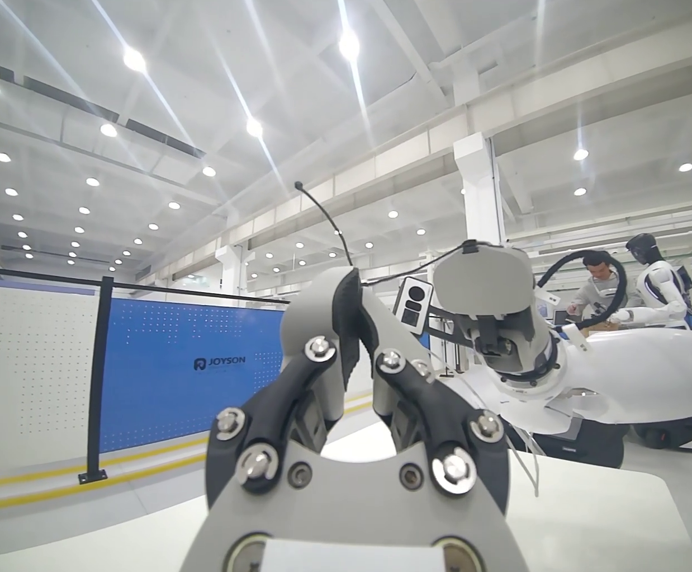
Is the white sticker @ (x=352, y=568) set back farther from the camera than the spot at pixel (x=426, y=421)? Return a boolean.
False
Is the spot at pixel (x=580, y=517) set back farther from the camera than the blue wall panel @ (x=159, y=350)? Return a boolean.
False
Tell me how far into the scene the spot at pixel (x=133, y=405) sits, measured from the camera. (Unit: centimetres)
160.7
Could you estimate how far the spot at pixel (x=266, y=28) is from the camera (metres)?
2.822
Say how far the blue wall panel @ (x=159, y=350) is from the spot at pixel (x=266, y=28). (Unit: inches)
135.6
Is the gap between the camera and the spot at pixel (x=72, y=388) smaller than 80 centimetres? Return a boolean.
False
